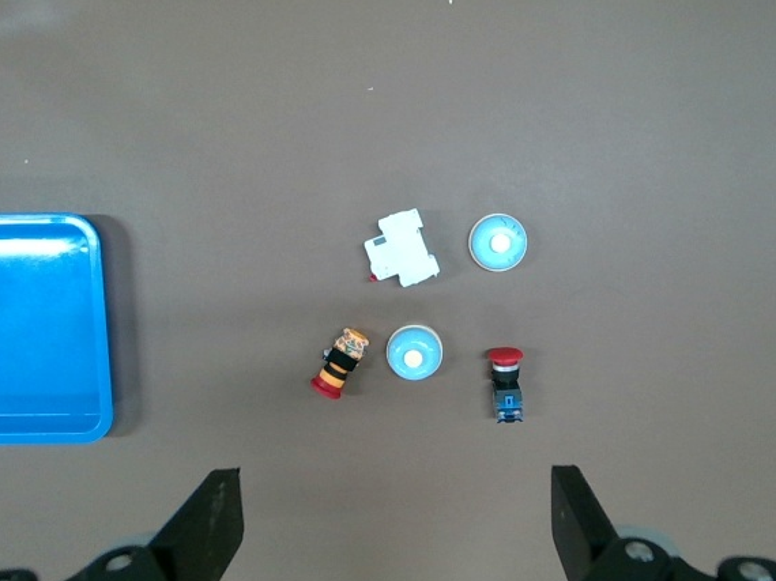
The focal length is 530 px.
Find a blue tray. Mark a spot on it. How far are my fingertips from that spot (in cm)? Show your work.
Where the fingertips would meet: at (395, 476), depth ≈ 16.4 cm
Blue tray: at (51, 351), depth ≈ 61.8 cm
Ahead = object depth - fingertip depth = 61.8 - 16.4 = 45.4 cm
Right of the fingertips ≈ -43.9 cm
Down from the fingertips ≈ 1.9 cm
Total distance = sqrt(ahead^2 + right^2 + down^2) = sqrt(45.4^2 + (-43.9)^2 + 1.9^2) = 63.2 cm
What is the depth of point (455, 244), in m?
0.598
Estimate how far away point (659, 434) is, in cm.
61.3
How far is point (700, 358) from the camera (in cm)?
60.2
